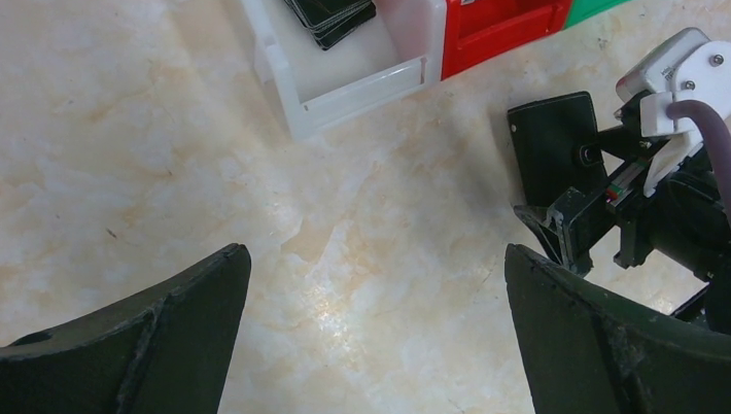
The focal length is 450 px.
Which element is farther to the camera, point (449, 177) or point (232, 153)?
point (449, 177)

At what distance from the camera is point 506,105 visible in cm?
38.1

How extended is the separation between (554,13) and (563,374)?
0.321 metres

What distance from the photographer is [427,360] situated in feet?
1.203

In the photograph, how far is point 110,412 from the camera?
0.246 feet

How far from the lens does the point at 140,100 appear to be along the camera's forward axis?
311mm

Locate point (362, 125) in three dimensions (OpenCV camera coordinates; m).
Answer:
(-0.002, -0.064, 0.350)

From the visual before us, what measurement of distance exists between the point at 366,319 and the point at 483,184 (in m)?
0.149

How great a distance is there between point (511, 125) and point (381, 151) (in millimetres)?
113

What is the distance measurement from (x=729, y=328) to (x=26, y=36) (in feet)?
1.400

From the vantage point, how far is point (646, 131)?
216 mm

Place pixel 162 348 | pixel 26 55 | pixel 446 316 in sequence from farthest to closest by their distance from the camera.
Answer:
pixel 446 316 > pixel 26 55 > pixel 162 348

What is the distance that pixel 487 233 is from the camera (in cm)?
37.8

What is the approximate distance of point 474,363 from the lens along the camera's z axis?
0.377m

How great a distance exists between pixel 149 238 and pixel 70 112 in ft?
0.324

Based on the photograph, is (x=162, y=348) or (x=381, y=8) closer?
(x=162, y=348)

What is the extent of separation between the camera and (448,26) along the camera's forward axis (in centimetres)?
29.4

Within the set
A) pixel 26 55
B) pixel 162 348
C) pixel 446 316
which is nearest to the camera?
pixel 162 348

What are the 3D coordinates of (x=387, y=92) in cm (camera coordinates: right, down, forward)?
(1.6, -8.3, 31.9)

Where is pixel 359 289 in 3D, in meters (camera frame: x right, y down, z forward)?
(-0.004, 0.065, 0.351)

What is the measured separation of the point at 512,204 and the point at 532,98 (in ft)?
0.315

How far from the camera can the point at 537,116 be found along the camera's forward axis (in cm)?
35.1

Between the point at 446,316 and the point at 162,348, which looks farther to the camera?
the point at 446,316
